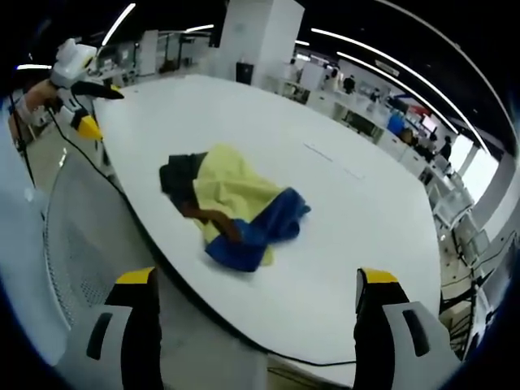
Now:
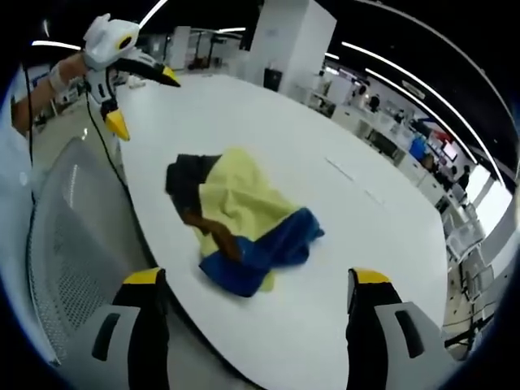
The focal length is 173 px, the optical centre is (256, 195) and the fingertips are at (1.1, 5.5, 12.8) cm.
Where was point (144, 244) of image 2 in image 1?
[149, 241]
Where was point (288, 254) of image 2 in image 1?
[281, 230]
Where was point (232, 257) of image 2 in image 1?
[233, 238]
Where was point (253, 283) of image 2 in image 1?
[255, 259]
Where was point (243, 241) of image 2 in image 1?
[240, 223]
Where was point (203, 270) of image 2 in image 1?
[209, 253]
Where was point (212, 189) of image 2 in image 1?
[205, 183]
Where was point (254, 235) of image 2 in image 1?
[249, 217]
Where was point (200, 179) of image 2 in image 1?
[192, 176]
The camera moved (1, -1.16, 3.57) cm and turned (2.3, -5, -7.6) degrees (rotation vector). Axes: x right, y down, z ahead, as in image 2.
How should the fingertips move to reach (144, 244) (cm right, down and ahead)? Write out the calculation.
Same point in image 1: (149, 241)
Lens distortion: too large to triangulate
Estimated depth: about 24.0 cm
Right of the camera: about -19.1 cm
Down from the camera: about 8.3 cm
From the fingertips = (right, down, depth) - fingertips = (-19.1, 8.3, 24.0) - (1.1, 5.5, 12.8) = (-20.2, 2.8, 11.2) cm
Between the fingers? no
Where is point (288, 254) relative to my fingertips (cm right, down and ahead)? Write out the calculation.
Same point in image 1: (281, 230)
Lens distortion: too large to triangulate
Estimated depth: about 24.5 cm
Right of the camera: about 4.7 cm
Down from the camera: about 8.9 cm
From the fingertips = (right, down, depth) - fingertips = (4.7, 8.9, 24.5) - (1.1, 5.5, 12.8) = (3.6, 3.4, 11.7) cm
Between the fingers? no
